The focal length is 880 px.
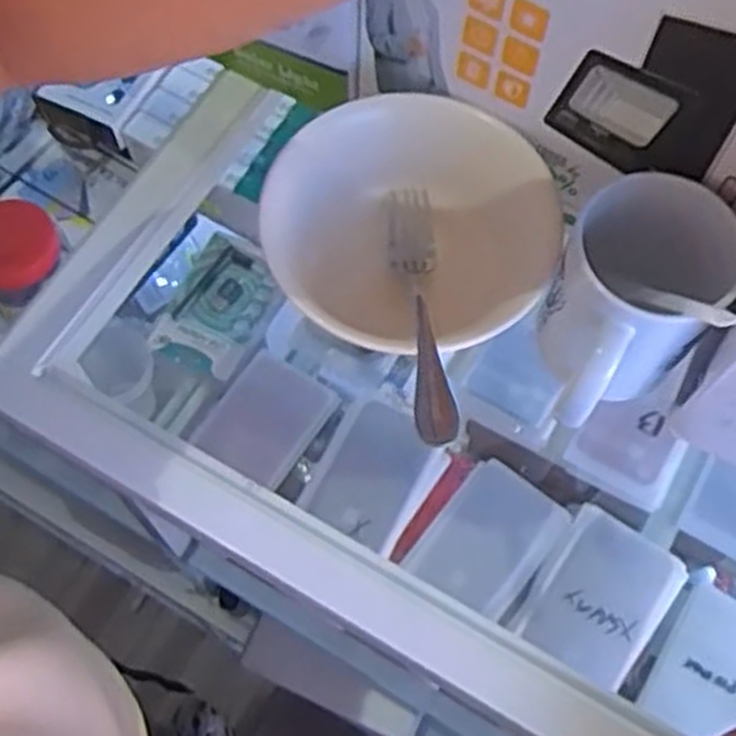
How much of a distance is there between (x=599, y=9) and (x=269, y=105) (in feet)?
0.781

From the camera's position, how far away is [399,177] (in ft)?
1.700

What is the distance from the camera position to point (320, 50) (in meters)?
0.513

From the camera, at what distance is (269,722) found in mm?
1376

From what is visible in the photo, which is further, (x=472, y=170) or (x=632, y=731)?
(x=472, y=170)

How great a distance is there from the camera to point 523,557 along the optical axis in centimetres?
69.5

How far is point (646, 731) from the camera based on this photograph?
16.07 inches

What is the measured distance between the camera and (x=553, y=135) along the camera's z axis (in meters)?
0.477

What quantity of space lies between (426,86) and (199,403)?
356 mm

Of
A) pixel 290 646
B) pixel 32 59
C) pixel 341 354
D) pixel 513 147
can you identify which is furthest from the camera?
pixel 290 646

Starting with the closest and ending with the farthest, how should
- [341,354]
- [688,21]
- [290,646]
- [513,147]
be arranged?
[688,21] < [513,147] < [341,354] < [290,646]

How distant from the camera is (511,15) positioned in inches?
16.97

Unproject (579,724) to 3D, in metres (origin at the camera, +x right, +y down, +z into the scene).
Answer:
(0.100, 0.168, 0.414)

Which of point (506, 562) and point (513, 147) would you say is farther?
point (506, 562)

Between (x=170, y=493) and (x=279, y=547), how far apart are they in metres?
0.064

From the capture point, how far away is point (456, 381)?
75.2cm

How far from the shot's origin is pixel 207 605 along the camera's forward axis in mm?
1142

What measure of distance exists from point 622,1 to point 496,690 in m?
0.320

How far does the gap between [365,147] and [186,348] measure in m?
0.317

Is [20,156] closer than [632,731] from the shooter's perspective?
No

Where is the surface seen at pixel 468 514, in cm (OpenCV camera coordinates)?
(8.2, 11.9, 71.6)

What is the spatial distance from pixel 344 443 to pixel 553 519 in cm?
17.9

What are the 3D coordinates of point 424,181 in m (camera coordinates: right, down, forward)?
(0.033, -0.109, 0.520)
